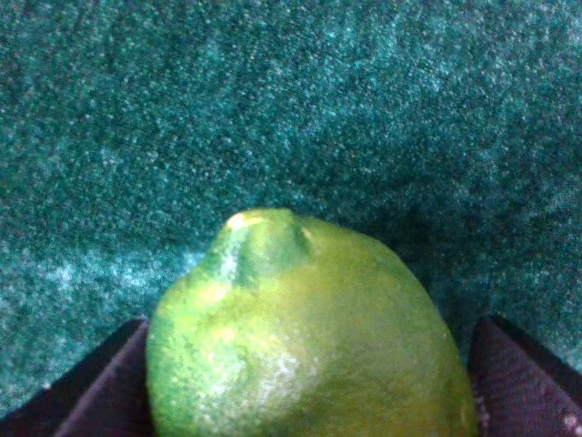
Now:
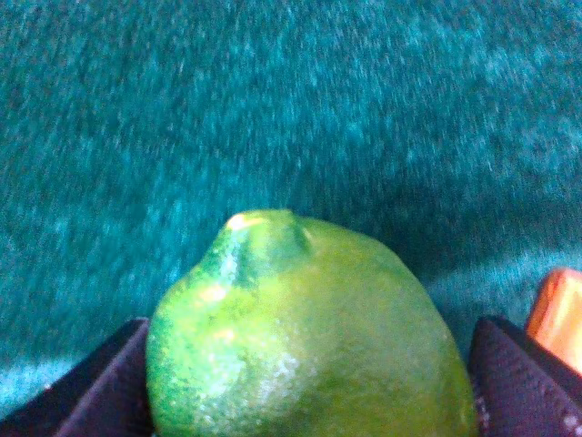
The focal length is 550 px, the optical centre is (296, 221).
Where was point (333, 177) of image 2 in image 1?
[444, 226]
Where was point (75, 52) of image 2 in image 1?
[102, 28]
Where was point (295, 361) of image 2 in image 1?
moved
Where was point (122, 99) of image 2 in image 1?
[163, 101]
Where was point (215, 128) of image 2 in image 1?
[288, 149]
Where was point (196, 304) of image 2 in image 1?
moved
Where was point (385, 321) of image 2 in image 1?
moved
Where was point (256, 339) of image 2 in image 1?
moved
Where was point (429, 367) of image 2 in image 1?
moved
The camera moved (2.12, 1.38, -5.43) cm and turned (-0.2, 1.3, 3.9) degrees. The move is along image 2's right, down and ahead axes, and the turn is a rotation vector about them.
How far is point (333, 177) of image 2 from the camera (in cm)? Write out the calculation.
Same point in image 1: (444, 226)
Lens distortion: small
Corrected for the turn = (444, 226) rotated by (0.2, -1.3, -3.9) degrees = (431, 214)
Shift in x = 431 - 333 = 98 px
Pixels from centre = 431 - 296 = 135 px
Depth = (focal length * move right - pixels from centre * move ahead) / shift = (550 * 2.12 - 135 * (-5.43)) / 98 = (1166 - (-733.05)) / 98 = 1899.05 / 98 = 19.4 cm
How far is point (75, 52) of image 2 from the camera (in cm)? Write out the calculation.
Same point in image 1: (102, 28)
Lens distortion: small
Corrected for the turn = (102, 28) rotated by (0.2, -1.3, -3.9) degrees = (75, 38)
Shift in y = 38 - 52 = -14 px
Pixels from centre = 38 - 221 = -183 px
Depth = (focal length * move down - pixels from centre * move ahead) / shift = (550 * 1.38 - (-183) * (-5.43)) / (-14) = (759 - 993.69) / (-14) = -234.69 / (-14) = 16.8 cm
